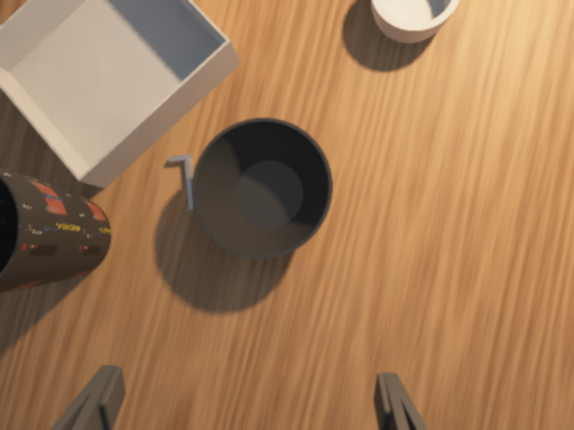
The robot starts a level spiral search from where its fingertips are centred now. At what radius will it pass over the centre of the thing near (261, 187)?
9.1 cm

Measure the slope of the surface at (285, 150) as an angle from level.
54 deg

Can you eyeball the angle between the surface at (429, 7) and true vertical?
90 deg

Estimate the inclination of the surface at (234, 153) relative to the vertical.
33 deg

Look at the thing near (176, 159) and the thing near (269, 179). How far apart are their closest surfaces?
2.3 cm

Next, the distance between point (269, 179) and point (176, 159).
7.5 cm

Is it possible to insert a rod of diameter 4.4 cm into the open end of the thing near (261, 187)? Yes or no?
Yes

